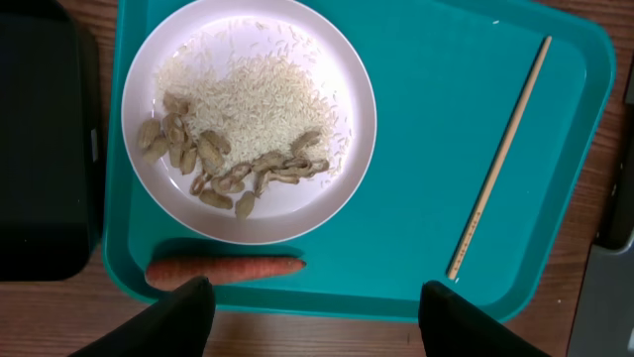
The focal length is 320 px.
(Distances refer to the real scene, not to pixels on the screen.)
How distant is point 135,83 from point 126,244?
5.09 inches

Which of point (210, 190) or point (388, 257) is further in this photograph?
point (388, 257)

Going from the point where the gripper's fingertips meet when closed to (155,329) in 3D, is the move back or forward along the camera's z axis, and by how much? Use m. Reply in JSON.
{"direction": "back", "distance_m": 0.032}

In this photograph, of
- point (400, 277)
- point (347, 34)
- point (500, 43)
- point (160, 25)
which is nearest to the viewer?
point (160, 25)

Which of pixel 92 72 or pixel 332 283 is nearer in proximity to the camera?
pixel 92 72

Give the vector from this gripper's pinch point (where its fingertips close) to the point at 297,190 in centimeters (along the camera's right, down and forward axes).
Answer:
(-1.6, -2.4, 17.8)

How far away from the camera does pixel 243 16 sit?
23.4 cm

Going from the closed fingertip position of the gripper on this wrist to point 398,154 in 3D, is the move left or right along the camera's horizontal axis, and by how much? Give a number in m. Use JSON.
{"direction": "right", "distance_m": 0.073}

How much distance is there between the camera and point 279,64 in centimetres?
24.5

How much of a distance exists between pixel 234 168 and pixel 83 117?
0.104 m

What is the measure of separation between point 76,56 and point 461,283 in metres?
0.390

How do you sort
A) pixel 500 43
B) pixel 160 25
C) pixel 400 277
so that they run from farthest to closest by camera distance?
1. pixel 400 277
2. pixel 500 43
3. pixel 160 25

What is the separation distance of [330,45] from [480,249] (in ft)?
0.818

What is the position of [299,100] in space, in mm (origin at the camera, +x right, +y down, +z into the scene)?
(-14, -61, 251)

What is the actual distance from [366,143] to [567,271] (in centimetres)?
29.1

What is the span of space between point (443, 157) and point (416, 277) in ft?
0.402

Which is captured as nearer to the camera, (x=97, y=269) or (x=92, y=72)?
(x=92, y=72)

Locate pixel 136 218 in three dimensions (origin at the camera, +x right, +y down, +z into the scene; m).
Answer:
(-0.147, 0.032, 0.259)

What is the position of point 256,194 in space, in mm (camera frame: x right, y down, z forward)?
(-51, 12, 265)

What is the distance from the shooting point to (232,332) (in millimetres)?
304

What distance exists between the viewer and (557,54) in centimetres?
29.0

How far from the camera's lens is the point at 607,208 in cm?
34.5

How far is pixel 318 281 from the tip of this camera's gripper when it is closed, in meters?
0.217

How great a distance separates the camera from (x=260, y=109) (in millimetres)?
243

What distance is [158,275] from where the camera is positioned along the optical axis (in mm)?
252

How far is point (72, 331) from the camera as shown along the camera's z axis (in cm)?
27.5

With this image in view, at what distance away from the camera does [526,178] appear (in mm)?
317
